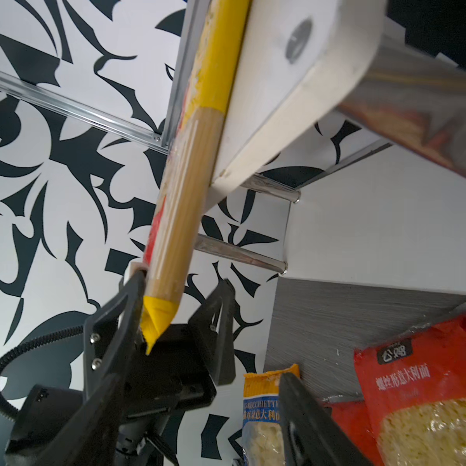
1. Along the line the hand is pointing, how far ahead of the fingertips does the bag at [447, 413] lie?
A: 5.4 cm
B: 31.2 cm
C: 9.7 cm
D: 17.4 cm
C: 9.7 cm
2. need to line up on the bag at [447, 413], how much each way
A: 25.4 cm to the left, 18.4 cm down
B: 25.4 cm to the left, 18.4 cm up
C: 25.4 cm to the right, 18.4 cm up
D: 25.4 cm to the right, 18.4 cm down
D: 25.4 cm to the right, 18.4 cm down
